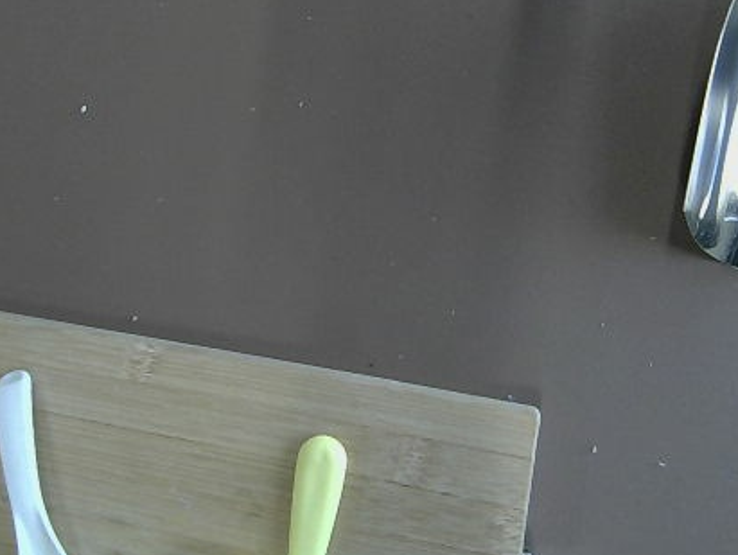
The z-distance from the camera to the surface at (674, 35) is 0.37 metres.
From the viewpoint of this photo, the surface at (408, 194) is 0.39 metres away.
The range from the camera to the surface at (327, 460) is 0.37 metres.
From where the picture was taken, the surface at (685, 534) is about 0.37 metres away.
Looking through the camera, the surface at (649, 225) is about 0.37 metres away.
